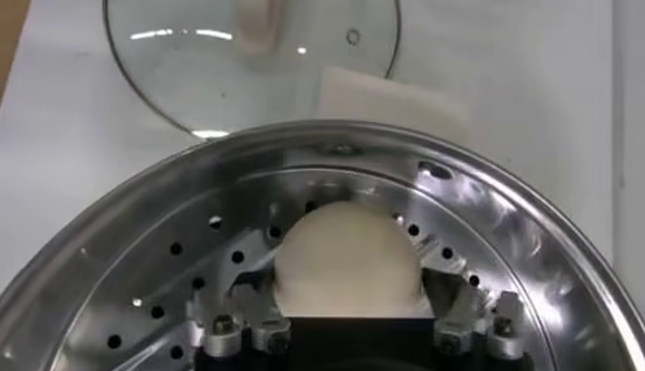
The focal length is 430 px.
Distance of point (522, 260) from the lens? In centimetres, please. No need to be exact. 24
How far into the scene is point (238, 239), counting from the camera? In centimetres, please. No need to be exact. 25
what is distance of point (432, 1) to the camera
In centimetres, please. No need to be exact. 43
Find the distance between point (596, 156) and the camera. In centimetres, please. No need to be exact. 43
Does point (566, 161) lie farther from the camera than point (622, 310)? Yes
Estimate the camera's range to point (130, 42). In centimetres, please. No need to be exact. 39
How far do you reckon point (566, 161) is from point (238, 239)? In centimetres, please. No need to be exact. 35
